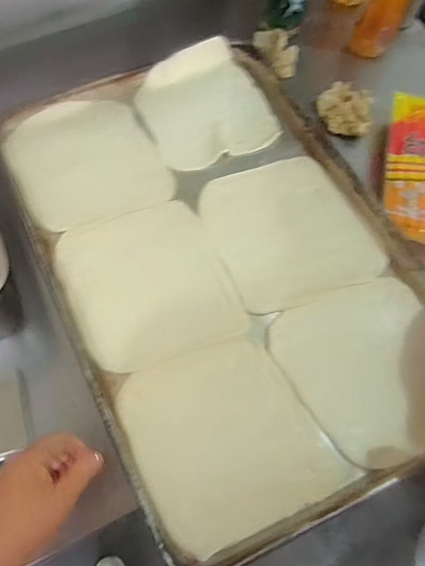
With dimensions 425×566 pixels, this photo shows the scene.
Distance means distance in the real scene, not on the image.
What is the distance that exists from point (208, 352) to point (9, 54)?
1.931ft

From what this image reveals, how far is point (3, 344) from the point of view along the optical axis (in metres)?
0.55

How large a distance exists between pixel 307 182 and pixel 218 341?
25.3 cm

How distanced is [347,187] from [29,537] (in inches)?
20.69

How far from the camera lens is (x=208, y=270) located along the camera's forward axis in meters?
0.53

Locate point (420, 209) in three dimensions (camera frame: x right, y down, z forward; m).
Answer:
(0.293, -0.103, 0.681)

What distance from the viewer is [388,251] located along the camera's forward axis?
22.66 inches

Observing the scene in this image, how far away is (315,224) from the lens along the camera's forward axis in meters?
0.58

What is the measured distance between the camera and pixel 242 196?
57.9 centimetres

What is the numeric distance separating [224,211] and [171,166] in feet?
0.31

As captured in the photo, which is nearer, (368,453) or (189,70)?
(368,453)

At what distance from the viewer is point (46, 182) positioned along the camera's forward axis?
54.6 cm

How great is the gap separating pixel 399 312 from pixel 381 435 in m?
0.15

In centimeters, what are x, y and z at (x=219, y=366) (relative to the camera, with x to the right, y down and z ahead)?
(0.6, 9.6, 49.9)

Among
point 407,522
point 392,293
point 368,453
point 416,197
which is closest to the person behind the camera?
point 368,453

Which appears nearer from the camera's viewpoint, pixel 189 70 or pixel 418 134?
pixel 189 70

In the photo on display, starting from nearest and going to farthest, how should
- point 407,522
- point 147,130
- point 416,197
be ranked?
1. point 147,130
2. point 416,197
3. point 407,522

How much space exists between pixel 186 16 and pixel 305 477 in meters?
0.88

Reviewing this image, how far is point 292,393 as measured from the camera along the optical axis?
0.49 meters

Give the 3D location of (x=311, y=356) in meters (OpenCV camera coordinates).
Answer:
(0.108, 0.084, 0.506)

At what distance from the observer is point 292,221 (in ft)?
1.91

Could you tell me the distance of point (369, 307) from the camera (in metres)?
0.54
